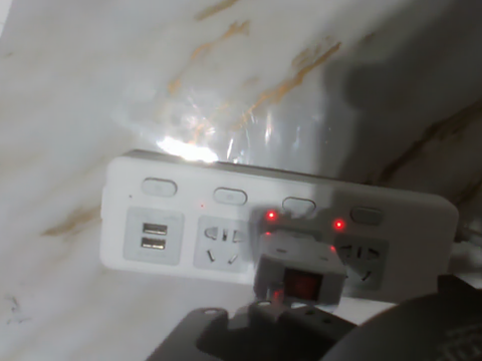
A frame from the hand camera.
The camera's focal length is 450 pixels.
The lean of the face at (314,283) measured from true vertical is 82°.
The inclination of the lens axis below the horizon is 81°.
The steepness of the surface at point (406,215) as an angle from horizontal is 3°.
